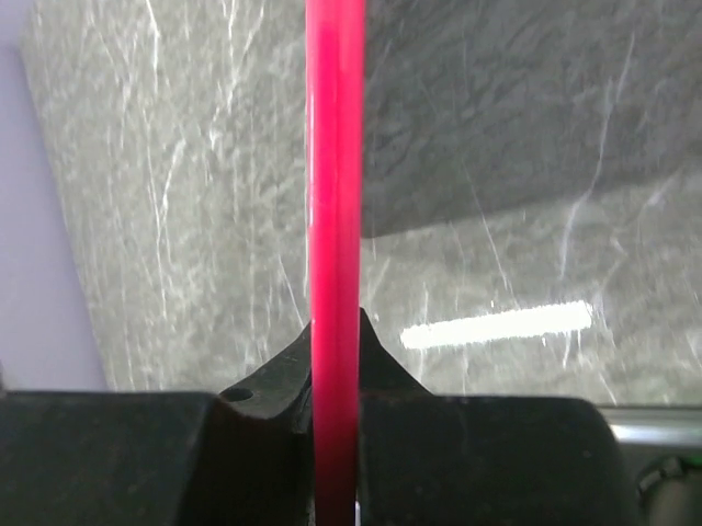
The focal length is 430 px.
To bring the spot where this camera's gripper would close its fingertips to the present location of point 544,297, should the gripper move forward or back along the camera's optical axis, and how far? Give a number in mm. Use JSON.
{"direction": "forward", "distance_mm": 115}

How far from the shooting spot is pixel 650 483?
0.218 metres

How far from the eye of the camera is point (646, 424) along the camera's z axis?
23.8 centimetres

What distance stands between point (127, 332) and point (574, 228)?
681 mm

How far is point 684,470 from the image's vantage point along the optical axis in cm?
21.0

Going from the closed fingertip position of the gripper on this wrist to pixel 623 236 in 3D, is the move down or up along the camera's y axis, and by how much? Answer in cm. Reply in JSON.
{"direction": "up", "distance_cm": 3.2}

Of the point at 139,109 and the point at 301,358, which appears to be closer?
the point at 301,358

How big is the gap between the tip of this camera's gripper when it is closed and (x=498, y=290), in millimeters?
164

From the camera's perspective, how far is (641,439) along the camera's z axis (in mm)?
236

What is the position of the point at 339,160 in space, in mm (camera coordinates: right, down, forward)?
(-2, -12, 52)

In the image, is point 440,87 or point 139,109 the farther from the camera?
point 139,109

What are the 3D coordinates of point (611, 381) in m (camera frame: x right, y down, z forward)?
(0.146, 0.070, 0.247)

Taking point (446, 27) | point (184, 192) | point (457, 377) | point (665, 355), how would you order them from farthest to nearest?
point (184, 192)
point (457, 377)
point (446, 27)
point (665, 355)

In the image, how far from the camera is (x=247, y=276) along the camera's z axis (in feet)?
1.500

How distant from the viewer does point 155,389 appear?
0.661 meters

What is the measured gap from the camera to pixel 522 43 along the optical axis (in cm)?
24.8

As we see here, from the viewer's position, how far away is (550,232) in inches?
10.07

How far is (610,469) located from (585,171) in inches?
9.59

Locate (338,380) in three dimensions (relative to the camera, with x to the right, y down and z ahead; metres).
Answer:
(-0.003, 0.018, 0.066)

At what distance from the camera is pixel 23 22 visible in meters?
0.768

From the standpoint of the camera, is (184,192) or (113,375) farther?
(113,375)

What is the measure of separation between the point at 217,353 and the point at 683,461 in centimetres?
45.5

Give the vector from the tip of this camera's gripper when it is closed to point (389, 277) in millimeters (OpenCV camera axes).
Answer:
(29, -5, 188)

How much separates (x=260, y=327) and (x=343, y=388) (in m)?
0.407

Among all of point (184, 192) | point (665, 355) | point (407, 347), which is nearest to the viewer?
point (665, 355)

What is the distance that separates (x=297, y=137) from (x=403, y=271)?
0.153 m

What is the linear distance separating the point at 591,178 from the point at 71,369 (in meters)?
0.889
